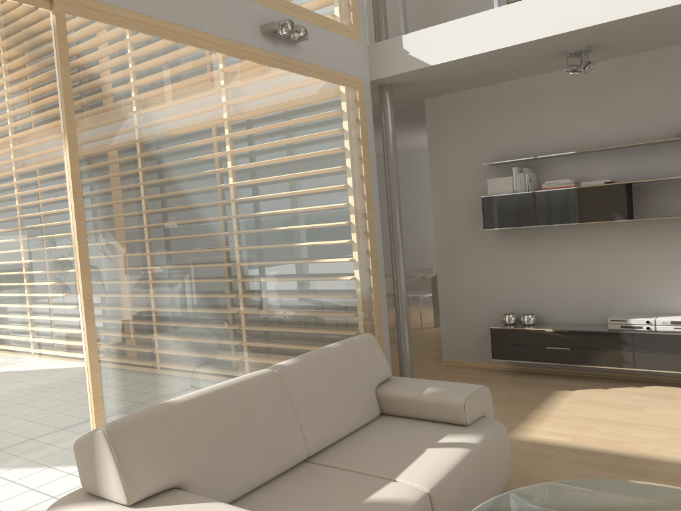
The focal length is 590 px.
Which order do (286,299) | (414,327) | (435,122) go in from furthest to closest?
(414,327)
(435,122)
(286,299)

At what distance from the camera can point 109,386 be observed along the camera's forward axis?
115 inches

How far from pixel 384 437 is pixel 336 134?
251cm

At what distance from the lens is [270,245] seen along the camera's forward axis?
3931 millimetres

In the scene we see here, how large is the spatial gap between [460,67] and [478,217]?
1.52 m

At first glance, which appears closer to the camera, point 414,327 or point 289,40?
point 289,40

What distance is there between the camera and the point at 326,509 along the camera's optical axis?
7.24ft

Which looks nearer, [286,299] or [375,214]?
[286,299]

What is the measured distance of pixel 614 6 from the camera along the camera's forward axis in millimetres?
3898

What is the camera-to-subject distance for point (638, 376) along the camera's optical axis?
5002 mm

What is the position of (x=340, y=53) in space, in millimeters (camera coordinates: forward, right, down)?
(4672, -3, -1599)

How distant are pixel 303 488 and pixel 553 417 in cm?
249

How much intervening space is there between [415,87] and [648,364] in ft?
10.0

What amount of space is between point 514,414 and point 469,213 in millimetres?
2117

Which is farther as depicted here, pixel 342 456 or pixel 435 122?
pixel 435 122

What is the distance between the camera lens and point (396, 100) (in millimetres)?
5879

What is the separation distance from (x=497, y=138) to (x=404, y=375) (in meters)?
2.37

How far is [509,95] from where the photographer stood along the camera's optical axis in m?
5.45

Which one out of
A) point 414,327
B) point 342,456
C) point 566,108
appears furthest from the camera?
point 414,327

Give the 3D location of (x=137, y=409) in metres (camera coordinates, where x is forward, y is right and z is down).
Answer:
(3.06, -1.05, 0.80)

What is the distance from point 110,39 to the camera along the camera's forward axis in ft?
9.88

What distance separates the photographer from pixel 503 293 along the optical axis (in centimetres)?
564

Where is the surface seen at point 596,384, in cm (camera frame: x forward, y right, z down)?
(495, 215, 108)
